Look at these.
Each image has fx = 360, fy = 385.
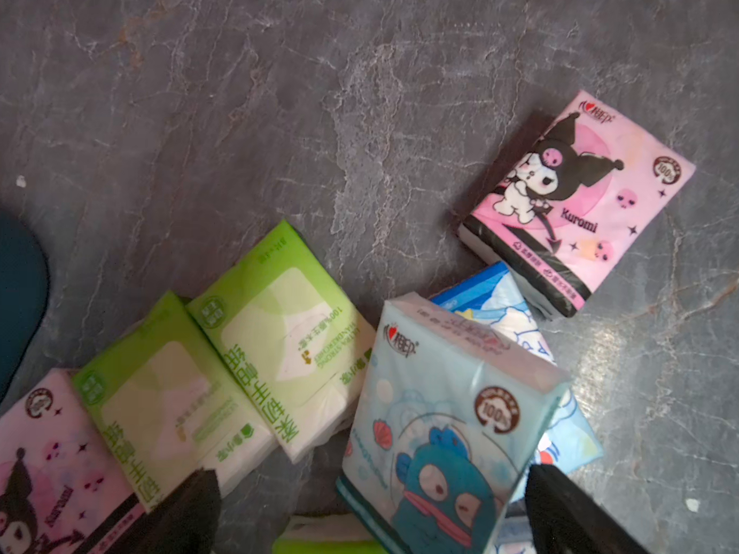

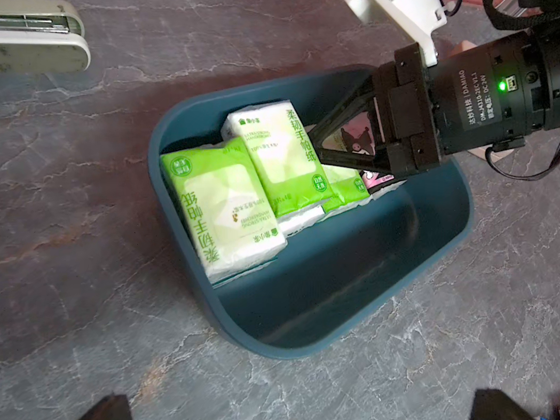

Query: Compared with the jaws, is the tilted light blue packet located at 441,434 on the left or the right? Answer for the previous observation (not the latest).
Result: Right.
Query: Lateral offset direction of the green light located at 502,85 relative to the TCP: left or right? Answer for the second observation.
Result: Right.
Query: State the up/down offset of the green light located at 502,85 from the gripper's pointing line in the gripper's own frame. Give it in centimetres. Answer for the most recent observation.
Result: 5.4 cm up.
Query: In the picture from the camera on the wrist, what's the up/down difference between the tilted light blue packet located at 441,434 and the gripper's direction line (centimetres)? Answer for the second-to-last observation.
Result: 0.7 cm up.
